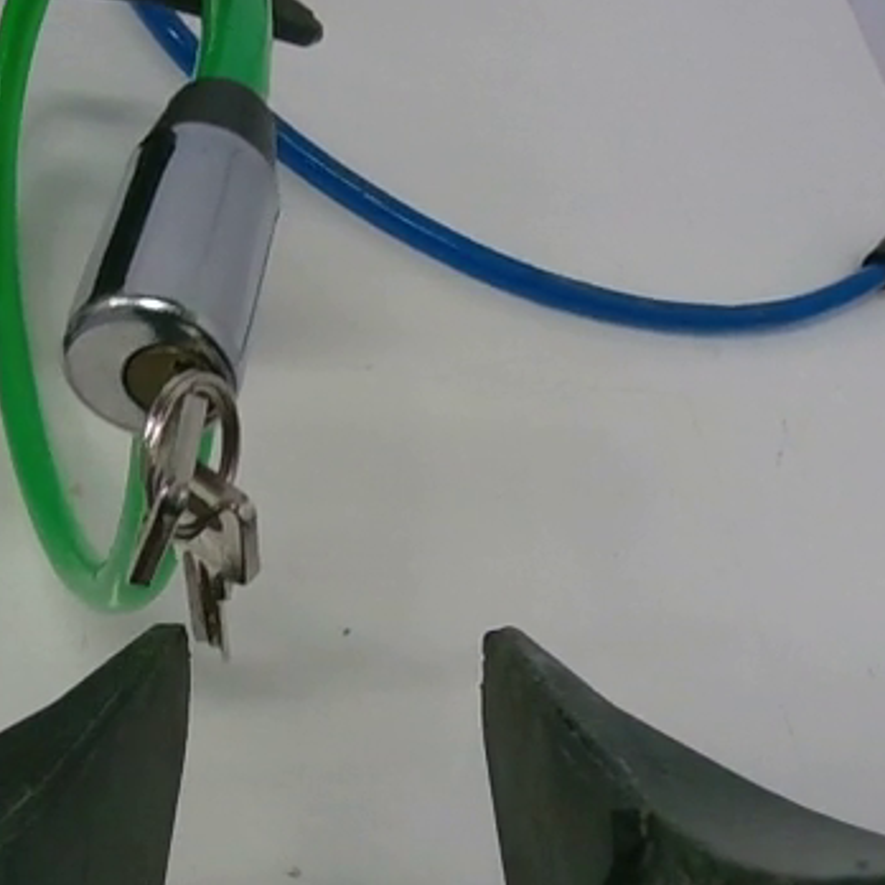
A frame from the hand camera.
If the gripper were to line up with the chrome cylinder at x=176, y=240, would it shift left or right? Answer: left
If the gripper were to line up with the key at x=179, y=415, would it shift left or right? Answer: left
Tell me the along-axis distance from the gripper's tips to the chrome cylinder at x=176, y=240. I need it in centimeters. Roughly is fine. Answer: 2
